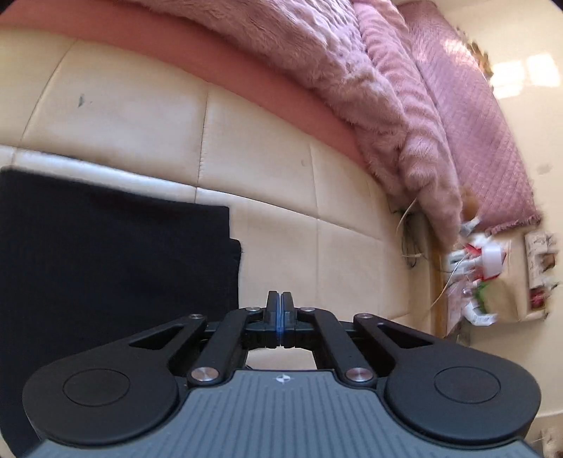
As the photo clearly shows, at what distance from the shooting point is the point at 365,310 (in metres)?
0.425

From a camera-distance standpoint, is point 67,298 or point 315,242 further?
point 315,242

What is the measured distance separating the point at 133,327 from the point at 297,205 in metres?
0.248

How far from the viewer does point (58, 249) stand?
141 millimetres

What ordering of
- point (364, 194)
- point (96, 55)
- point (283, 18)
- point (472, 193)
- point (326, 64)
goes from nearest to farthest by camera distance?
point (96, 55), point (283, 18), point (326, 64), point (364, 194), point (472, 193)

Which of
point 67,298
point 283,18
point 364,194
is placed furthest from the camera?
point 364,194

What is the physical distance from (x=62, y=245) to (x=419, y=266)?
741 millimetres

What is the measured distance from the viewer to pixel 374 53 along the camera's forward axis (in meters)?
0.665

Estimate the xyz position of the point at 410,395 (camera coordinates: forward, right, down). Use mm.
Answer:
(48, 30, 38)

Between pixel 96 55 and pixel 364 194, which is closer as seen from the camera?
pixel 96 55

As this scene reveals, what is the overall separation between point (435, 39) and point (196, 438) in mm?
2224

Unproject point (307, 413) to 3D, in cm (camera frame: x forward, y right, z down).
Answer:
(4.7, 0.5, 3.8)

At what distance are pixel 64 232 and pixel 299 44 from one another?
396mm

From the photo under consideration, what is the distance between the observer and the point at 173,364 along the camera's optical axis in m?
0.065

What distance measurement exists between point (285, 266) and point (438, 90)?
168.9 cm

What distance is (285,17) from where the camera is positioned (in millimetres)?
287

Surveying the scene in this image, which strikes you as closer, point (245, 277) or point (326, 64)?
point (245, 277)

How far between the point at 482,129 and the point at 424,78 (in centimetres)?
55.0

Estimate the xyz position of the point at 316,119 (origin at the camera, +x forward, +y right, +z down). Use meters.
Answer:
(0.431, 0.059, -0.205)

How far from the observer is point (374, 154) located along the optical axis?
1.789 ft

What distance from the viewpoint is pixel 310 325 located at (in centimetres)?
10.4

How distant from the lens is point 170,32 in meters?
0.238

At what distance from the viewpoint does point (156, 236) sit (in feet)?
0.650
